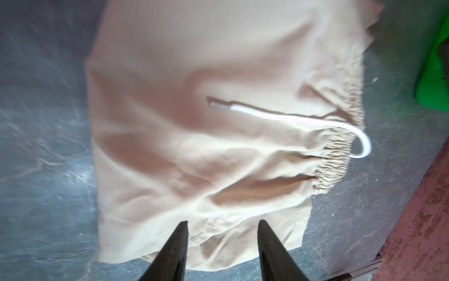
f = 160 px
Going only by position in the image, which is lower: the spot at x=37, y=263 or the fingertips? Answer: the spot at x=37, y=263
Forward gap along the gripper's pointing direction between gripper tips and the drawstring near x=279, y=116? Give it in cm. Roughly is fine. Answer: 7 cm
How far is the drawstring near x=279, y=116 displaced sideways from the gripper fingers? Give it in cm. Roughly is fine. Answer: right: 5 cm
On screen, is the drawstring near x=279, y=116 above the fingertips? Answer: yes
